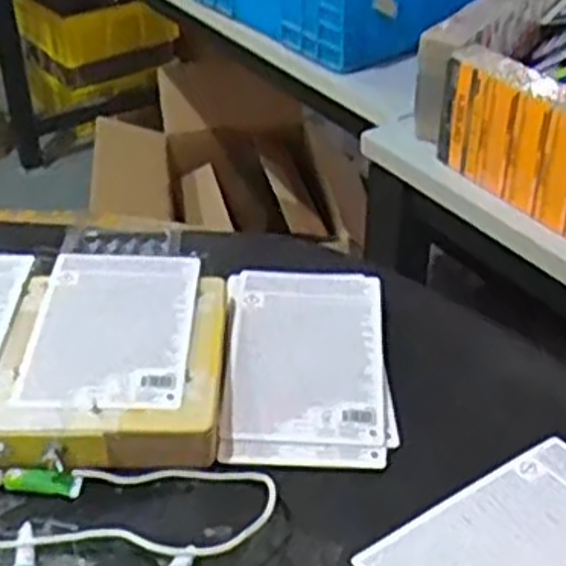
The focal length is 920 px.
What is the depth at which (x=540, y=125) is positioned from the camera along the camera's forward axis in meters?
0.804

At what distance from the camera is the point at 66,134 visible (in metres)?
2.441

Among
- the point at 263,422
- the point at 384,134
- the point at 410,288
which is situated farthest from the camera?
the point at 384,134

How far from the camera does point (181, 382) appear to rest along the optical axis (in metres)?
0.633

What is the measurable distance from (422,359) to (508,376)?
6.4 cm

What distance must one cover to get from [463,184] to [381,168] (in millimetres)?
124

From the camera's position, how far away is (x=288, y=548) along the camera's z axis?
22.76 inches

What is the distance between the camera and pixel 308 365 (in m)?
0.688

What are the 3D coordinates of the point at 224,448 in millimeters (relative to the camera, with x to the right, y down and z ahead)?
(-40, 114, 637)

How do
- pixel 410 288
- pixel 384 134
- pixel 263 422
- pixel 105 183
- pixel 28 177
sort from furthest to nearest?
1. pixel 28 177
2. pixel 105 183
3. pixel 384 134
4. pixel 410 288
5. pixel 263 422

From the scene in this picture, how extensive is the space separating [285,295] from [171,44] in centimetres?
206.1

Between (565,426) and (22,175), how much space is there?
205.7cm

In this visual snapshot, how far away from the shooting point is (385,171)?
99.5cm

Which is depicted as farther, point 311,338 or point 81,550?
point 311,338

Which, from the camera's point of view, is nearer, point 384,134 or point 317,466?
point 317,466

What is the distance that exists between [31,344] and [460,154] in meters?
0.469

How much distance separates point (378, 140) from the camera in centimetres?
99.5

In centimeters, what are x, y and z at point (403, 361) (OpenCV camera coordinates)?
(9.1, 5.9, 69.2)

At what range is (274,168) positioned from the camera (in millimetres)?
1599

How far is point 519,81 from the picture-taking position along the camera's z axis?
0.827m

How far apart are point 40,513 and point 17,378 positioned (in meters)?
0.095

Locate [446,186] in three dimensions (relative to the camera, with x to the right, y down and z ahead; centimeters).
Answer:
(16.5, -9.8, 91.9)
